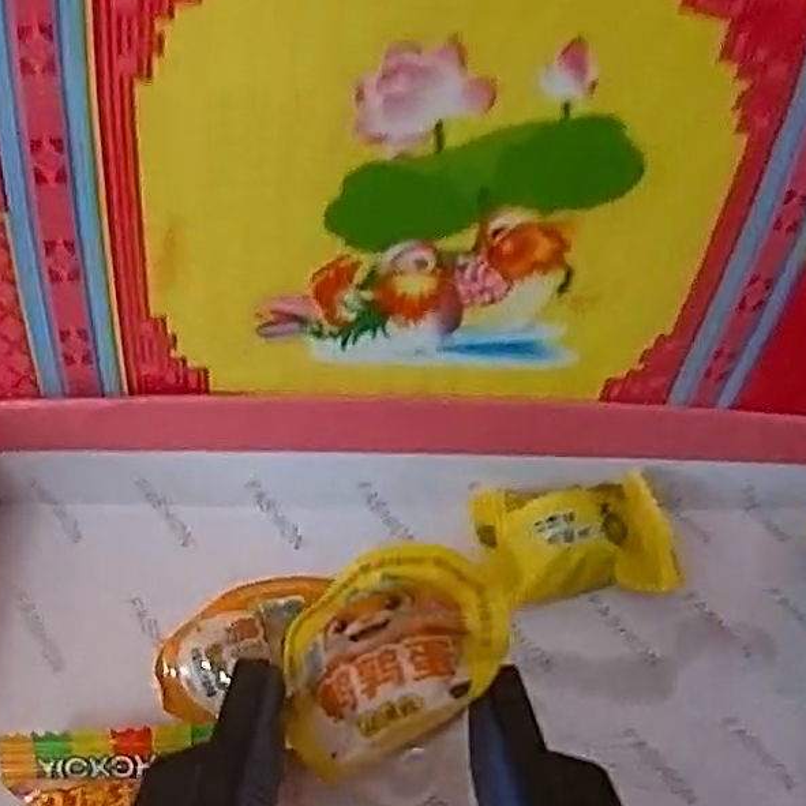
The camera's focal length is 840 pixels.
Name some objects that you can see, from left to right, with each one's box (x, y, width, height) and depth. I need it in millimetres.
yellow wrapped candy: [282, 544, 227, 235], 121 mm
yellow wrapped candy: [471, 471, 211, 136], 186 mm

